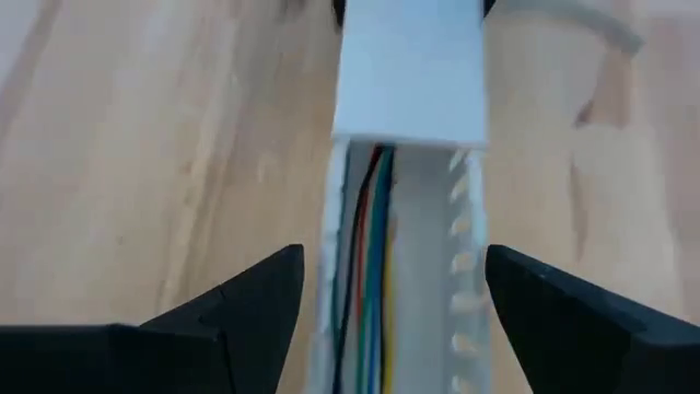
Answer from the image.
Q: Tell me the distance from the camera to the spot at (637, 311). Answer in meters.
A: The distance from the camera to the spot at (637, 311) is 0.063 m.
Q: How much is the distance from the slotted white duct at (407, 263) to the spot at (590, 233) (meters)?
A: The Euclidean distance from the slotted white duct at (407, 263) to the spot at (590, 233) measures 0.097 m.
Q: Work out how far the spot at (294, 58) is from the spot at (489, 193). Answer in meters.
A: The spot at (489, 193) lies at a distance from the spot at (294, 58) of about 0.126 m.
